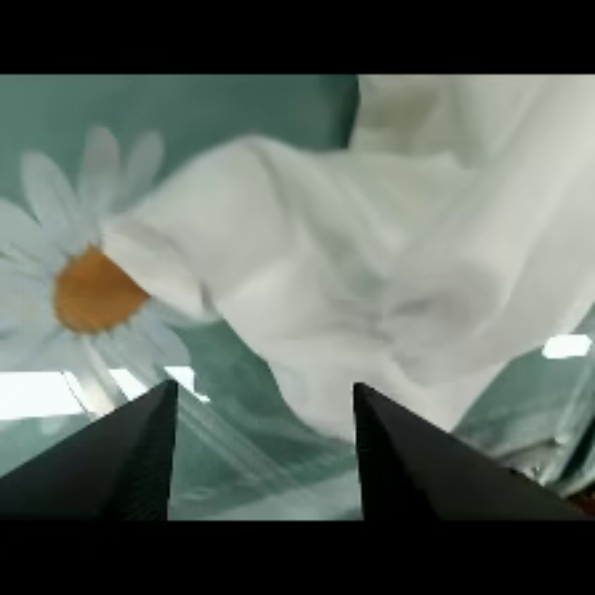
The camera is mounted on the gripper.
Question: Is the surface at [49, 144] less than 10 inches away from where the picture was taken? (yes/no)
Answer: Yes.

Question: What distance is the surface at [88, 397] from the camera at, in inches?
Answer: About 9.6 inches.

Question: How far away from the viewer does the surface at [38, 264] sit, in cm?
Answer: About 20.7 centimetres.

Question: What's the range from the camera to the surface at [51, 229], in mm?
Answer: About 205 millimetres.

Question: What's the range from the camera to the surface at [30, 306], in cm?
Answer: About 21.1 centimetres.

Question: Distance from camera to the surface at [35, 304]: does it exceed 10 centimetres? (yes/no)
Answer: Yes.

